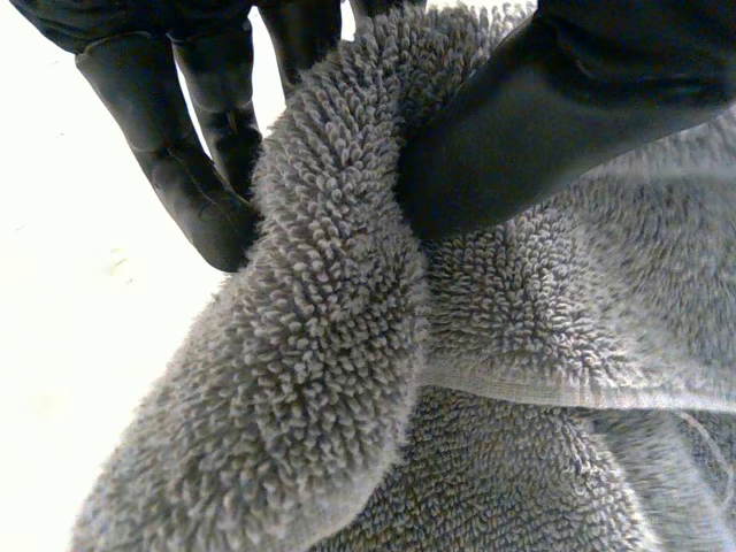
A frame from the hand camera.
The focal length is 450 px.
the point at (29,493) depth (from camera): 0.561 metres
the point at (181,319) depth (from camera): 0.626 metres
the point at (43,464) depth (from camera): 0.566 metres
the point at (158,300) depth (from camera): 0.616 metres
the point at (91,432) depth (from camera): 0.585 metres
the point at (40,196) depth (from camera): 0.572 metres
